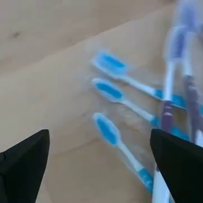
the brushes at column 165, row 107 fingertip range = 84 millimeters
